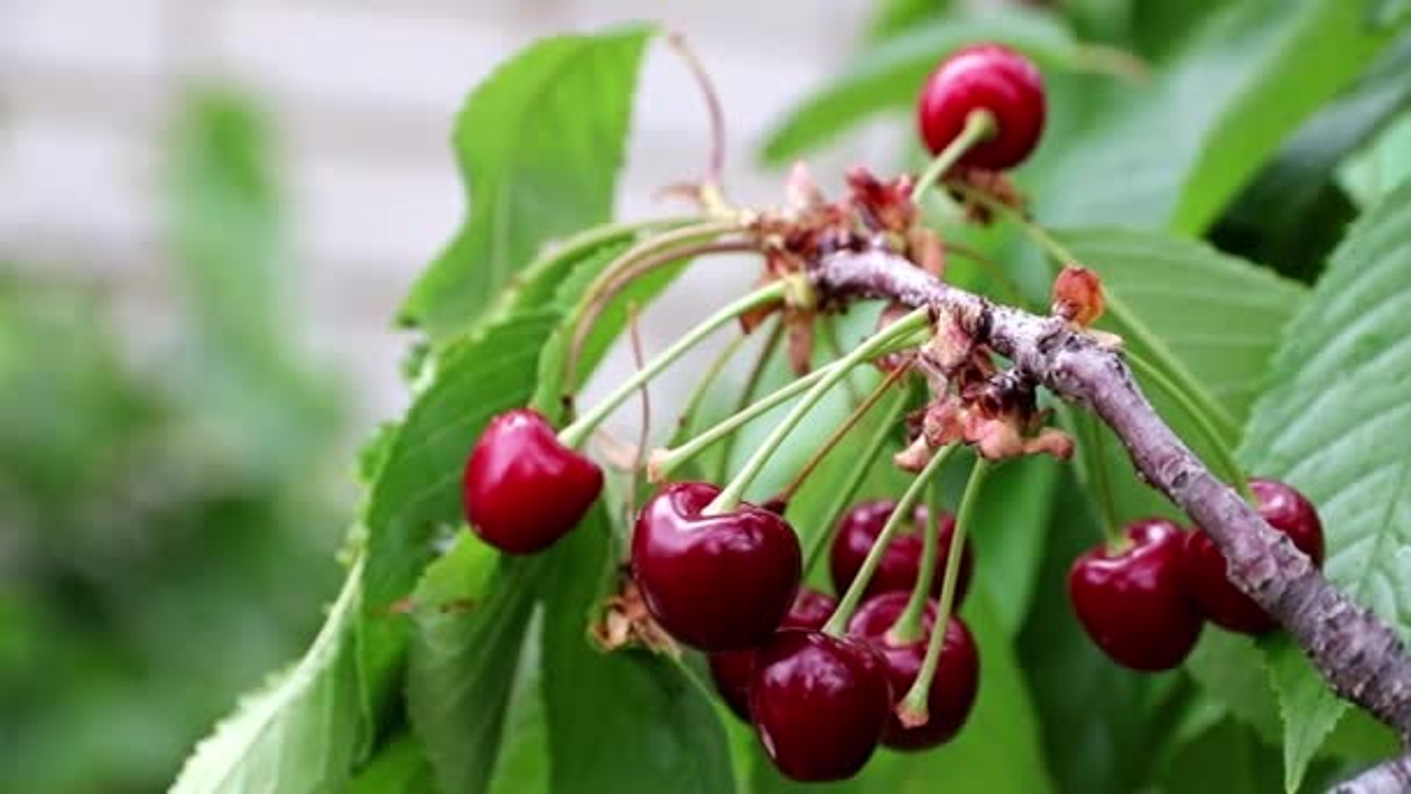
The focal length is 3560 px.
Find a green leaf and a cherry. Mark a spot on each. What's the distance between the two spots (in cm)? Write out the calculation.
Green leaf: pixel (435, 470), depth ~ 49.4 cm
Cherry: pixel (713, 567), depth ~ 42.3 cm
Gap in the image plane ~ 4.0 cm
Depth gap = 49.4 - 42.3 = 7.1 cm
Total distance = sqrt(gap in the image plane**2 + depth gap**2) = sqrt(4.0**2 + 7.1**2) = 8.1 cm
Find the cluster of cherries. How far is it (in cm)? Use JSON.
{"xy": [887, 630], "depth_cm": 45.9}
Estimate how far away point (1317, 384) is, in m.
0.467
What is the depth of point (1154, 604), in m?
0.449
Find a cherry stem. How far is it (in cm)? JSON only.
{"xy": [1115, 309], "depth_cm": 48.7}
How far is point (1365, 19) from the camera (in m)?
0.572
